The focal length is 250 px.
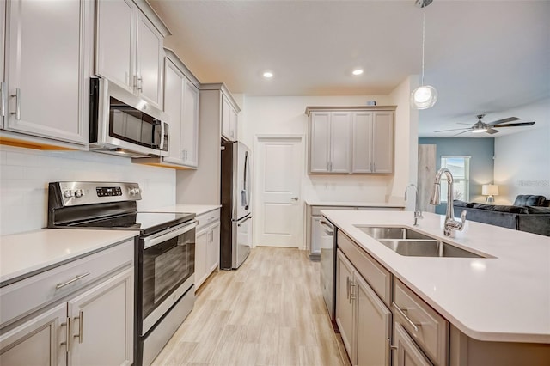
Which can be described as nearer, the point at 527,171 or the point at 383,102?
the point at 383,102

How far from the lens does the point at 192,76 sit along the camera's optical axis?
3.09 meters

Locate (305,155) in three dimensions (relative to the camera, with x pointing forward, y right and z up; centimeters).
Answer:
(468, 56, 51)

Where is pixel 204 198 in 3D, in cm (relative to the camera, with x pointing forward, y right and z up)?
(336, -94, -21)

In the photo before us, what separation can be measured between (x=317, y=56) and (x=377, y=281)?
292 centimetres

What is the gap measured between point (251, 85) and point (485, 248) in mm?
3850

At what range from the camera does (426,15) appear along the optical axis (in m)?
2.42

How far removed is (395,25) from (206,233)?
2970mm

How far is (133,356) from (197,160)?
2.25 metres

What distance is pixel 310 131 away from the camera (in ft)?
14.4

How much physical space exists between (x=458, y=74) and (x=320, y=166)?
7.84 feet

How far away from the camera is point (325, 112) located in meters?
4.35

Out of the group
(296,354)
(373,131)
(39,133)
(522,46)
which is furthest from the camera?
(373,131)

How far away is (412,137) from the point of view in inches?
144

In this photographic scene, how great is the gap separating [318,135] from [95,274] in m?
3.74

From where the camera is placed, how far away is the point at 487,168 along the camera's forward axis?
802cm

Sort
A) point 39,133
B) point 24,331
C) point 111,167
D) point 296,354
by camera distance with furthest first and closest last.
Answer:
point 111,167 → point 296,354 → point 39,133 → point 24,331

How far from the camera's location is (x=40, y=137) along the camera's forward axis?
4.14 feet

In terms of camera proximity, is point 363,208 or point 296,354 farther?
point 363,208

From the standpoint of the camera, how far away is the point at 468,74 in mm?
3740

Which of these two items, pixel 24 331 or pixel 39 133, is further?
pixel 39 133

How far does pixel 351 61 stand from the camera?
132 inches

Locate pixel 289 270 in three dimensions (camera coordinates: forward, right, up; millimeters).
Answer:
(3539, 197, -1211)
